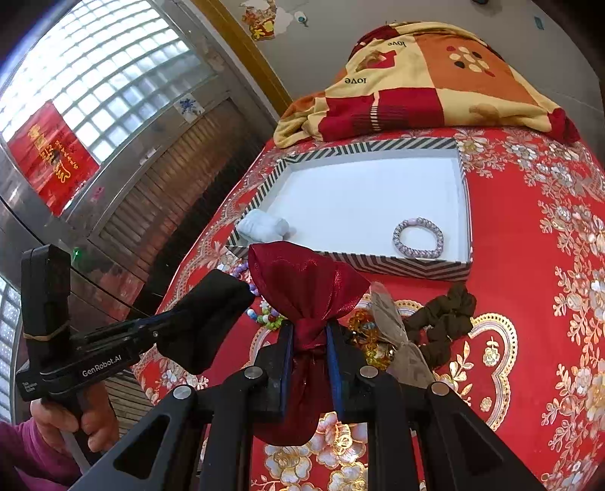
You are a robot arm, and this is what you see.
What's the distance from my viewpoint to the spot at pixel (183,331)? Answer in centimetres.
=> Around 18.1 cm.
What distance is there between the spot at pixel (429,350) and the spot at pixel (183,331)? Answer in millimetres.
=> Around 207 mm.
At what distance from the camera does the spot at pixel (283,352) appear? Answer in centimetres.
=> Around 8.8 cm.
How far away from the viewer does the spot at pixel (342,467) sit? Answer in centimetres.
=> Around 14.9 cm.
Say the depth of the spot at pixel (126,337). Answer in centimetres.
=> Around 12.6 cm.
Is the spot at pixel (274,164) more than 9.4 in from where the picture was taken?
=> Yes.
